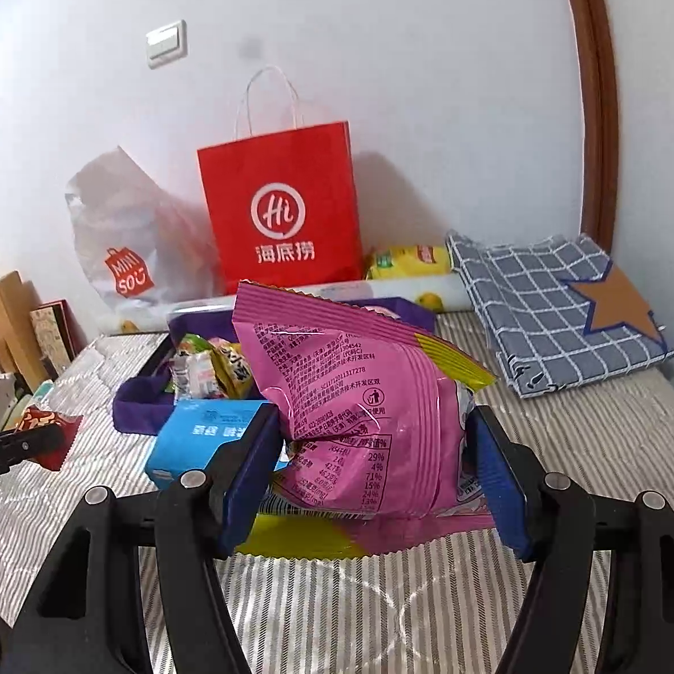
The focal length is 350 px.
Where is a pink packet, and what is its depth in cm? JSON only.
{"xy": [373, 417], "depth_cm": 10.1}
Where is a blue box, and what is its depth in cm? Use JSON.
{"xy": [189, 438], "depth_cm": 23.8}
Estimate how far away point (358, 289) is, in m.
0.490
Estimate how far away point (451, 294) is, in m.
0.485
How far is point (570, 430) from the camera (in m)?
0.287
